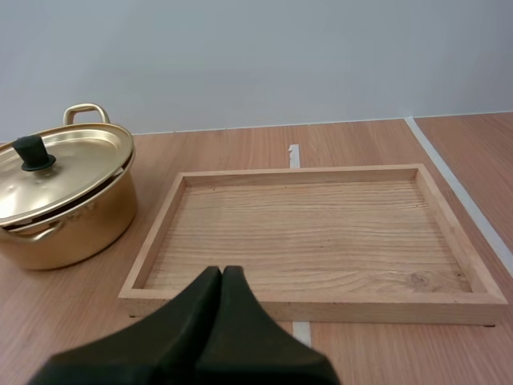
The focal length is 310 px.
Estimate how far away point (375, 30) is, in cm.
37.2
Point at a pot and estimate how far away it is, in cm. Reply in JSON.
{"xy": [68, 202], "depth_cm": 23.4}
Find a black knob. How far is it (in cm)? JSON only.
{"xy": [30, 148], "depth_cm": 26.7}
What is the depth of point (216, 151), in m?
0.420
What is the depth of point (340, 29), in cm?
37.2
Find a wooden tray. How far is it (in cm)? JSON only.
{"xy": [341, 244], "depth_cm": 26.3}
